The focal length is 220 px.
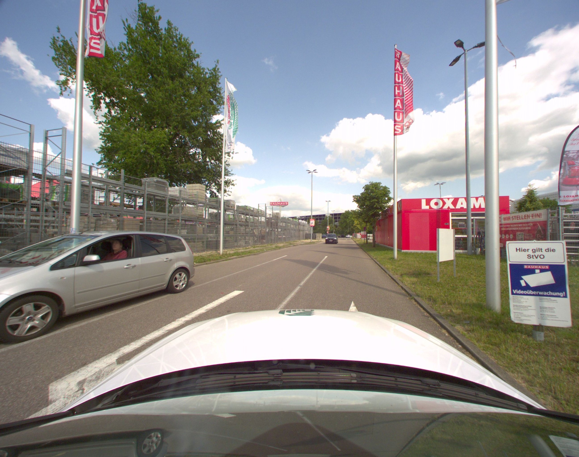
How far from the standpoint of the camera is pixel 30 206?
718cm

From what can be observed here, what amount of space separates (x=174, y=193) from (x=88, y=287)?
39.8 feet

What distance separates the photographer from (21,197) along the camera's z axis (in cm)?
832

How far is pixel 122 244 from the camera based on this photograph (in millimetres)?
4737

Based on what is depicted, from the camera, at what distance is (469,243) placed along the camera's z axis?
40.7 feet

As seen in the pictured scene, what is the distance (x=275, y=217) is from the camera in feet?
105

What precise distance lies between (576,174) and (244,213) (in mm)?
21094

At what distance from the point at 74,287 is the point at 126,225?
880 centimetres

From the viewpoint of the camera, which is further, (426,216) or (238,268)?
(426,216)

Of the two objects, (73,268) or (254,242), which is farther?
(254,242)

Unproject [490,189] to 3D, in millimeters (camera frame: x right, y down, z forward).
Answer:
(3574, -671, 3924)

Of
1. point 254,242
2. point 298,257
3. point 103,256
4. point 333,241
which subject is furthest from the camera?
point 333,241

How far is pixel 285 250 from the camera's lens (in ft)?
69.8

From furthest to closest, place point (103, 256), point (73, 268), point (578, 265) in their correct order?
point (578, 265) > point (103, 256) > point (73, 268)

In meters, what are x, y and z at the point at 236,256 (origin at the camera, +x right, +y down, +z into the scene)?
(-3.94, 1.99, 15.07)

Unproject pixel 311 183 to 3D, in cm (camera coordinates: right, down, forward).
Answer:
(309, -748, 3745)

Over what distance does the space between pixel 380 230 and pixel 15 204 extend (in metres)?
26.1

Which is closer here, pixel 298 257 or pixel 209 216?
pixel 298 257

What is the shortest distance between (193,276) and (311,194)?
32628 mm

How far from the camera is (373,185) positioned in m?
21.2

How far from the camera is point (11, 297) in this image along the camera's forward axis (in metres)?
2.94

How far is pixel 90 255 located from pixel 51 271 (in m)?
0.57

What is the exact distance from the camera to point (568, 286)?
5.80 metres
